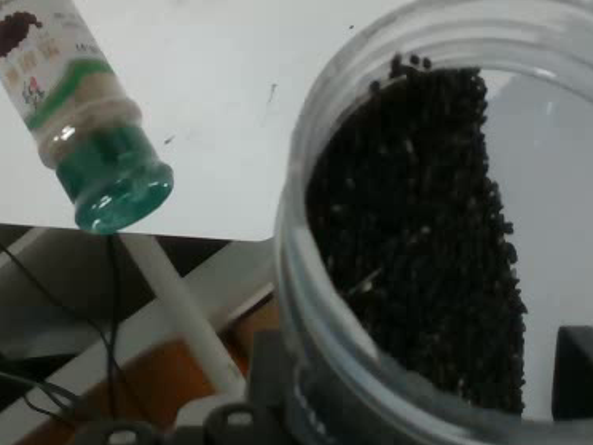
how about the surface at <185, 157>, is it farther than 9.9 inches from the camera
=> yep
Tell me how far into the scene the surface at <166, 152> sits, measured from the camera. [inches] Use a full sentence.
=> From the lens, the surface at <166, 152> is about 22.5 inches away.
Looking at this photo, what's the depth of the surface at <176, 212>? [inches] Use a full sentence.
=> The depth of the surface at <176, 212> is 26.2 inches.
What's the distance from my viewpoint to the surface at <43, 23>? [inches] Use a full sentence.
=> Seen from the camera, the surface at <43, 23> lies at a depth of 13.1 inches.
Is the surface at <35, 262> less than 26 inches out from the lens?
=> nope
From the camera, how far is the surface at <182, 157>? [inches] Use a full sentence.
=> The camera is separated from the surface at <182, 157> by 23.1 inches.
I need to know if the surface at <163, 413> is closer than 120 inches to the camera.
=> yep
